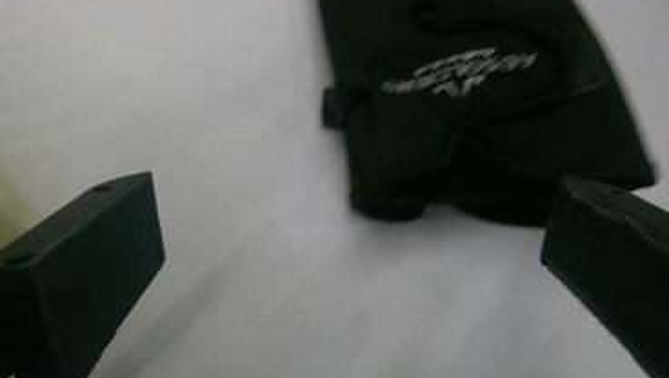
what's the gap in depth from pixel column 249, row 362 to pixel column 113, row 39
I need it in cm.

5.1 centimetres

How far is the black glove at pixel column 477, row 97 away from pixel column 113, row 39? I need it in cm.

15.0 centimetres

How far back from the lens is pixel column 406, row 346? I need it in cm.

12.5 centimetres

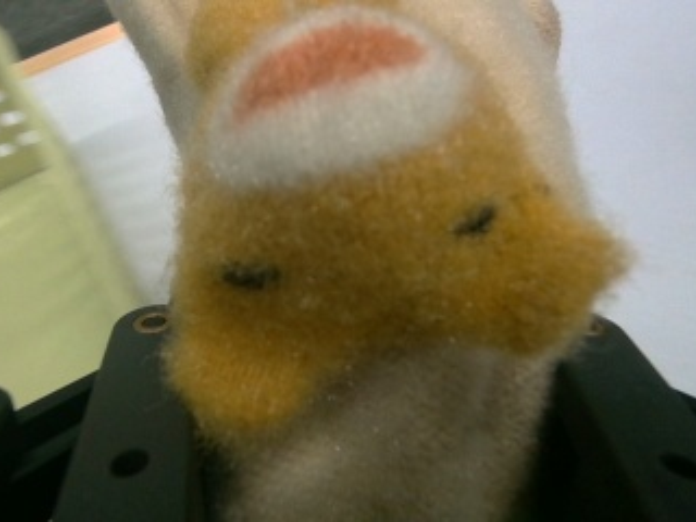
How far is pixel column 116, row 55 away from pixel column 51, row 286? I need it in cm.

15.4 centimetres

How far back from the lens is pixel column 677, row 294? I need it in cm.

24.8 centimetres

